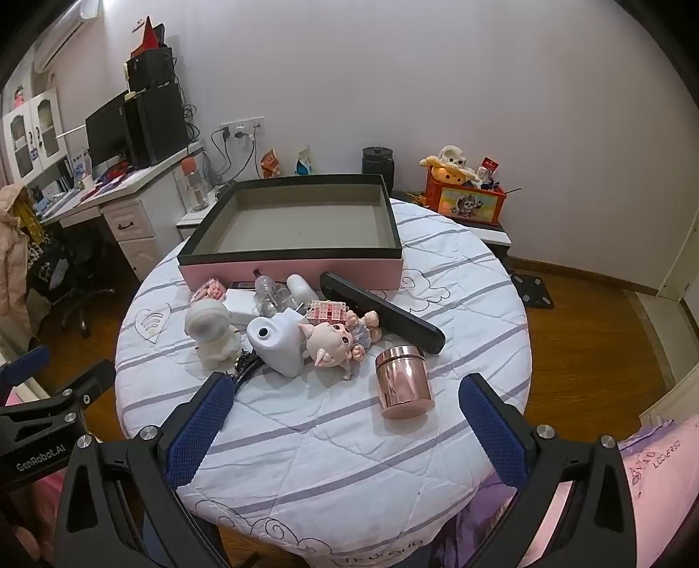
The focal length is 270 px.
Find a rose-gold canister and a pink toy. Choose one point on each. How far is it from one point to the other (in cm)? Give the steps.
Rose-gold canister: at (401, 369), depth ≈ 21.0 cm
Pink toy: at (331, 344), depth ≈ 22.7 cm
Gap across the image ≈ 6.0 cm
Depth gap = 22.7 - 21.0 = 1.7 cm
Straight-line distance = sqrt(gap across the image^2 + depth gap^2) = sqrt(6.0^2 + 1.7^2) = 6.2 cm
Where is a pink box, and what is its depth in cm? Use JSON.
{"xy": [306, 225], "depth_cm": 42.6}
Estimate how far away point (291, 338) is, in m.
0.23
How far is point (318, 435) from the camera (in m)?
0.21
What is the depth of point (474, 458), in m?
0.18
